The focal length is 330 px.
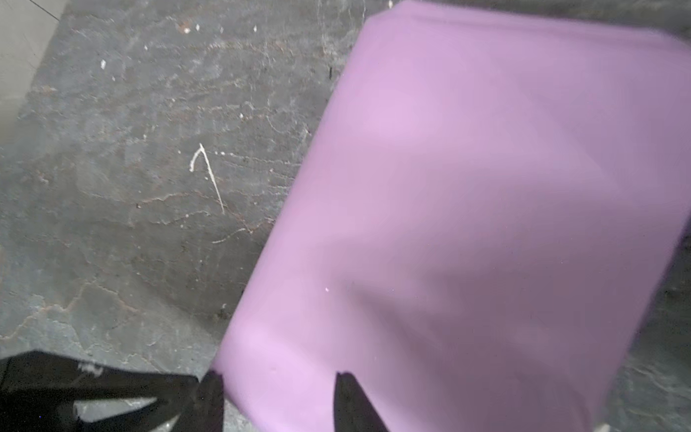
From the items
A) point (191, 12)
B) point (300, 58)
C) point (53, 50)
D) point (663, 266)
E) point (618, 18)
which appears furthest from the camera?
point (53, 50)

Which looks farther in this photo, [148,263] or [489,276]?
[148,263]

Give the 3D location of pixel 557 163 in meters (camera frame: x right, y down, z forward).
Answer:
(0.073, -0.018, 0.135)

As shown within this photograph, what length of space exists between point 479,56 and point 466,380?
116mm

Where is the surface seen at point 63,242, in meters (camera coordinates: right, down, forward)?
(-0.303, 0.028, 0.309)

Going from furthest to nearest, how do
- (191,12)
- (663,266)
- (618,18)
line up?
(191,12) → (618,18) → (663,266)

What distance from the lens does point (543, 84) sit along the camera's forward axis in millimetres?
138

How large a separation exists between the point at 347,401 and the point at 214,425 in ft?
0.11

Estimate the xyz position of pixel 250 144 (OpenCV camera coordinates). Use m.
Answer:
(-0.080, -0.056, 0.265)

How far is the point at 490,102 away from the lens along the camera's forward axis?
143 mm

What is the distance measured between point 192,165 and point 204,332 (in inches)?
5.29

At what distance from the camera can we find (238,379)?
153mm

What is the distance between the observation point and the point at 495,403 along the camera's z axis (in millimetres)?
127

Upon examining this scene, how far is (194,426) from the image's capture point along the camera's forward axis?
6.9cm

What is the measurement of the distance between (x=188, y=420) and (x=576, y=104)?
15.4cm

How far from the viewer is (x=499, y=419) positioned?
0.13 metres

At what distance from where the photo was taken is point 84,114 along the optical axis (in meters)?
0.34

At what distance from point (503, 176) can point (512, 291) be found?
39 millimetres

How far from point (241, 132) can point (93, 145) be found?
0.647 feet

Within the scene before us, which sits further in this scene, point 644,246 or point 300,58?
point 300,58

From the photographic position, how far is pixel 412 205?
0.14 metres

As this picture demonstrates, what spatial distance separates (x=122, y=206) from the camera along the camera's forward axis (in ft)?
0.96
